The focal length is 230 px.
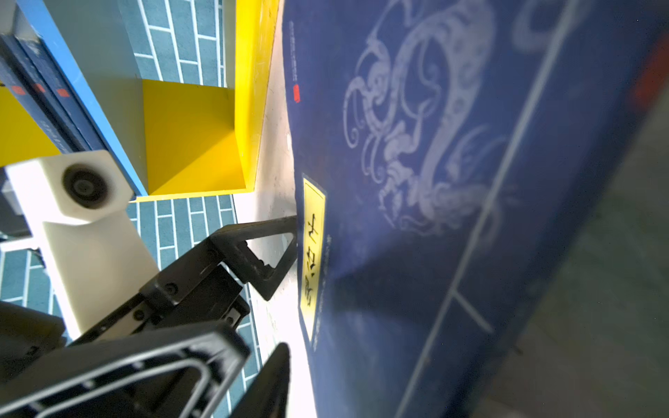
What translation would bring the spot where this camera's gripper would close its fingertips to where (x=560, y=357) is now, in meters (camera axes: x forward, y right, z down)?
(-0.044, 0.048, -0.023)

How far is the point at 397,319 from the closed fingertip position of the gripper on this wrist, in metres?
0.03

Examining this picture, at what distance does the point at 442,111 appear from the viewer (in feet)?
0.21

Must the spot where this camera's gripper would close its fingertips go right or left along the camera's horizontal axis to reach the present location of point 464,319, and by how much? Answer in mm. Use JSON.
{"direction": "right", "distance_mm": 37}

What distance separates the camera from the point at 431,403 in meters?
0.06

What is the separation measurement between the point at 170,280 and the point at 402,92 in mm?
143

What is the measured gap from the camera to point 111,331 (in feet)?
0.35

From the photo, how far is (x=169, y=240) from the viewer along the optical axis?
68.0 cm

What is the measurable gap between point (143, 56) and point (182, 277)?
605 millimetres

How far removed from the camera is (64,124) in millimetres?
194

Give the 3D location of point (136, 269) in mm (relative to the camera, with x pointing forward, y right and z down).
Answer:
(130, -113, 26)

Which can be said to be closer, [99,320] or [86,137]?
[99,320]

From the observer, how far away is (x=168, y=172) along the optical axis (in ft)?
1.07

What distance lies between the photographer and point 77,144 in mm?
211

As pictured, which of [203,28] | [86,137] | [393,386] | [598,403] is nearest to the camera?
[598,403]

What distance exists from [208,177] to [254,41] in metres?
0.21

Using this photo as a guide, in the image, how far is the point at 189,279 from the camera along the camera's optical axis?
0.14 m

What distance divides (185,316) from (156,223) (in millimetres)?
701

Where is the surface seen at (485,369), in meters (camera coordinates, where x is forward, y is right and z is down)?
(0.065, 0.040, 0.039)

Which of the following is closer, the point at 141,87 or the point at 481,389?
the point at 481,389

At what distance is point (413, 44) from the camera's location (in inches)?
2.69

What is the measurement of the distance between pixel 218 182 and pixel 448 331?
0.36m

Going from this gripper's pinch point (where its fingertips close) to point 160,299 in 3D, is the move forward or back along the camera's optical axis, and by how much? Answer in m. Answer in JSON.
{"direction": "forward", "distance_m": 0.031}

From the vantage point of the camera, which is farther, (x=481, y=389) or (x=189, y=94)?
(x=189, y=94)

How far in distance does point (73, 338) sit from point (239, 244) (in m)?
0.08

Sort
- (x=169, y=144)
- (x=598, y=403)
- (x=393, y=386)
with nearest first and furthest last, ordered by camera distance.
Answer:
(x=598, y=403) < (x=393, y=386) < (x=169, y=144)

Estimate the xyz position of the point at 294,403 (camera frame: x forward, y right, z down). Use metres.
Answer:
(0.323, -0.063, 0.236)
